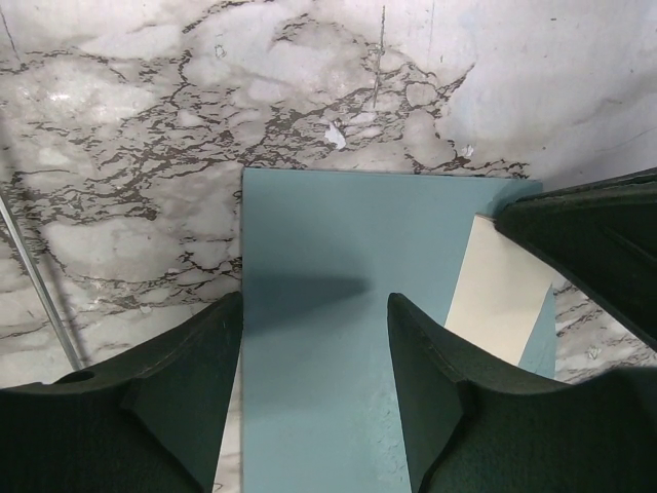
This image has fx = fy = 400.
the teal paper at pixel column 313, row 302 approach-axis distance ahead of gripper: 0.7 cm
